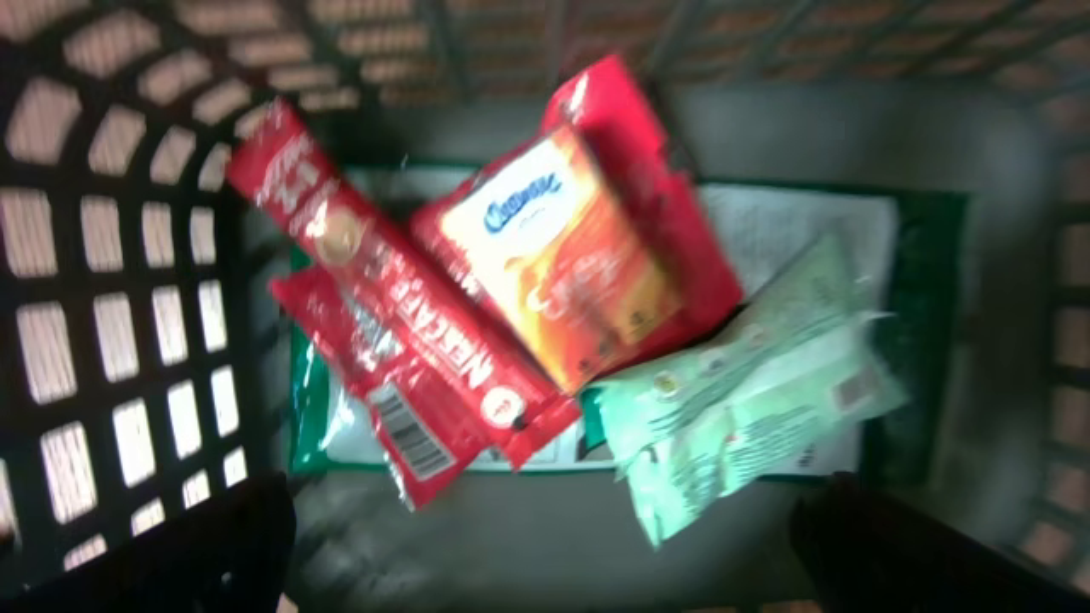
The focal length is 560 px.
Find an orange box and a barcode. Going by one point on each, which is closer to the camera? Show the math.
Orange box: pixel (562, 263), depth ≈ 17.6 cm
Barcode: pixel (426, 457), depth ≈ 22.2 cm
Depths: 17.6 < 22.2
Closer: orange box
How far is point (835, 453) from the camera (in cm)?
25.9
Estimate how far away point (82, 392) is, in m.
0.16
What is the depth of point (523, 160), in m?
0.17
